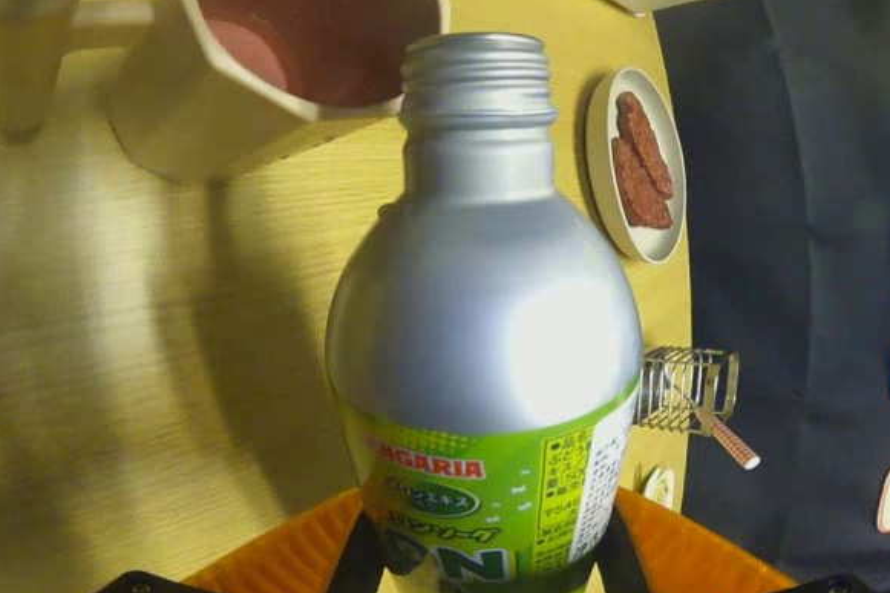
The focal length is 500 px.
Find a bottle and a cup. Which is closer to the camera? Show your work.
Bottle: at (487, 337), depth: about 7.6 cm
Cup: at (279, 34), depth: about 18.5 cm
Comparison: 7.6 < 18.5
Closer to the camera: bottle
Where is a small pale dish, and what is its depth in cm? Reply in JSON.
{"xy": [611, 186], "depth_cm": 40.1}
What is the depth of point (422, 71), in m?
0.08
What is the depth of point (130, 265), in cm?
17.6
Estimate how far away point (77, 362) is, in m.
0.16
